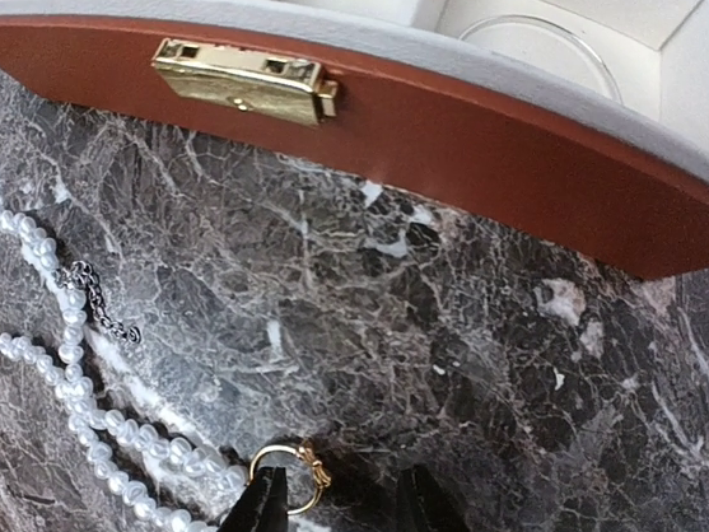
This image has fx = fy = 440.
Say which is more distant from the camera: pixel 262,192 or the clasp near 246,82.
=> Pixel 262,192.
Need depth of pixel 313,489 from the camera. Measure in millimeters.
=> Approximately 112 millimeters.
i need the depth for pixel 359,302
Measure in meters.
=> Approximately 0.118 meters.
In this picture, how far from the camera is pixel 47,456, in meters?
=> Approximately 0.116 meters.
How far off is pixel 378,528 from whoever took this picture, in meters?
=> Approximately 0.109 meters.
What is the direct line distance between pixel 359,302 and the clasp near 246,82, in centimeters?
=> Approximately 6.7 centimeters.
